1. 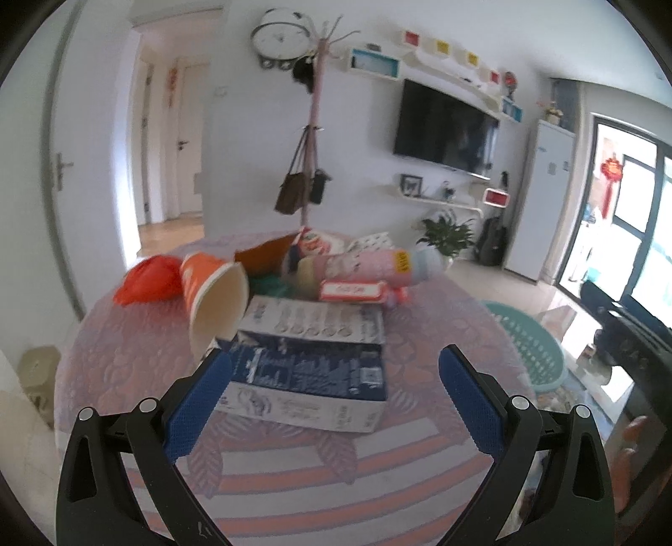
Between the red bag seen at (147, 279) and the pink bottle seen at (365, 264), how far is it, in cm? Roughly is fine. Roughly 26 centimeters
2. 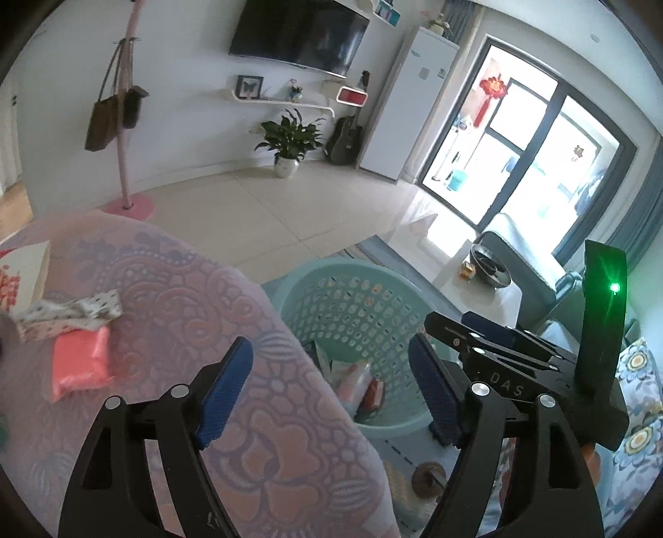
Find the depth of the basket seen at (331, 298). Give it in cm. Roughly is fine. Roughly 42 centimeters
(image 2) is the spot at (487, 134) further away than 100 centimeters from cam Yes
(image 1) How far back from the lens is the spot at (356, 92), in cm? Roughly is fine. Roughly 144 centimeters
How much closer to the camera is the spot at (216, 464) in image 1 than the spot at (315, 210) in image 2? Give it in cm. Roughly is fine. 155 centimeters
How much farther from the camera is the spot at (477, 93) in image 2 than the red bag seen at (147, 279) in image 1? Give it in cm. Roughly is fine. 240 centimeters
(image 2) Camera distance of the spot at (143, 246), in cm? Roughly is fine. Roughly 18 centimeters
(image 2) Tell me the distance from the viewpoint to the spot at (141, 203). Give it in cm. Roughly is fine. Roughly 117 centimeters
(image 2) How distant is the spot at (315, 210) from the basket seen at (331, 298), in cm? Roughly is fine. Roughly 134 centimeters
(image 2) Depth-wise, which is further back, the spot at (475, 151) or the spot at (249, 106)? The spot at (475, 151)
